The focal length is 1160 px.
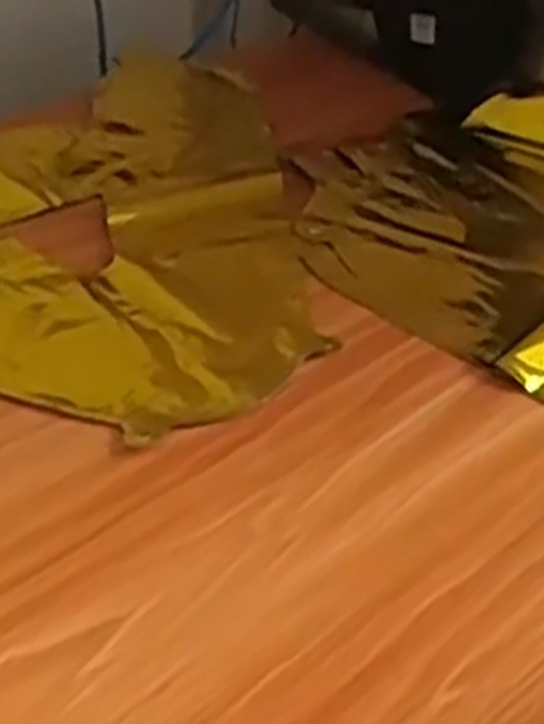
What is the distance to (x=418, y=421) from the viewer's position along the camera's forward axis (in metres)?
0.512

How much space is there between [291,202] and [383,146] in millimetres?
87

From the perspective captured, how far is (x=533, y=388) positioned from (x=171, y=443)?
0.565 ft

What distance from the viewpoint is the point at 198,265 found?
23.56 inches

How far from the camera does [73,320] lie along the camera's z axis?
1.833ft

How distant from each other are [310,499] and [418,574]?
5.6 cm

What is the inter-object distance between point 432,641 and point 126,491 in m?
0.136

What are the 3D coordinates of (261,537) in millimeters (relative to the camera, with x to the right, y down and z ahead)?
(-4, 68, 455)

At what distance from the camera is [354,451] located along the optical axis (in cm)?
50.2

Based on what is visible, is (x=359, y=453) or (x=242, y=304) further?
(x=242, y=304)

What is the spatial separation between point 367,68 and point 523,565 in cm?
46.4

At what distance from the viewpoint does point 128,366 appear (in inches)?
21.18

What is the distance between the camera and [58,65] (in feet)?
3.460

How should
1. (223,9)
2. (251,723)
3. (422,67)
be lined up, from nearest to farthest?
(251,723), (422,67), (223,9)

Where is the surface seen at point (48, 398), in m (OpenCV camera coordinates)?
(-0.096, 0.015, 0.515)

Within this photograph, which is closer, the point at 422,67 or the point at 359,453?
the point at 359,453

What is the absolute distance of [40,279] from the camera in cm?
58.1

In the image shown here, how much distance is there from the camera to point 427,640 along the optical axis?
0.419m

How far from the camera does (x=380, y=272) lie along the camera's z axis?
60.5cm

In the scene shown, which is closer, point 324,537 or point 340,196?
point 324,537

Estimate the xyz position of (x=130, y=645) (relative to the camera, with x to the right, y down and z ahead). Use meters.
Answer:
(-0.049, 0.098, 0.414)

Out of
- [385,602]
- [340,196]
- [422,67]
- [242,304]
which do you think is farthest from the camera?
[422,67]

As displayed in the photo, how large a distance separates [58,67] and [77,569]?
28.08 inches
